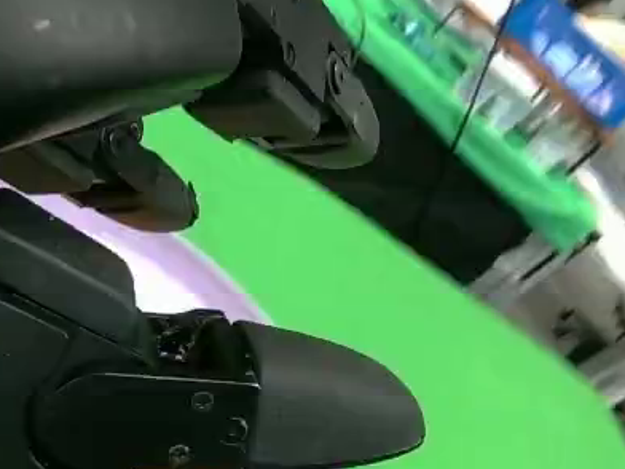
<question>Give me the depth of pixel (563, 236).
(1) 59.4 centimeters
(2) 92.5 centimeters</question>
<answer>(2) 92.5 centimeters</answer>
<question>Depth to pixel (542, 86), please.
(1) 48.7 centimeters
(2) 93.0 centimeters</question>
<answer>(2) 93.0 centimeters</answer>
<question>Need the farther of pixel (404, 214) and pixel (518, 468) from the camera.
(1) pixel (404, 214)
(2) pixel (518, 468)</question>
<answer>(1) pixel (404, 214)</answer>
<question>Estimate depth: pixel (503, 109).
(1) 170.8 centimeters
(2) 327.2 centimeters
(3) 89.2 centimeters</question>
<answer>(3) 89.2 centimeters</answer>
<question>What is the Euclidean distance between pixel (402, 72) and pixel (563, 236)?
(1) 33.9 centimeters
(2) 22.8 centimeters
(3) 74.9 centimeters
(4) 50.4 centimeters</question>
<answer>(1) 33.9 centimeters</answer>
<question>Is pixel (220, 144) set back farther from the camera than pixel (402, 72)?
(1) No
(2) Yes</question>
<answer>(1) No</answer>
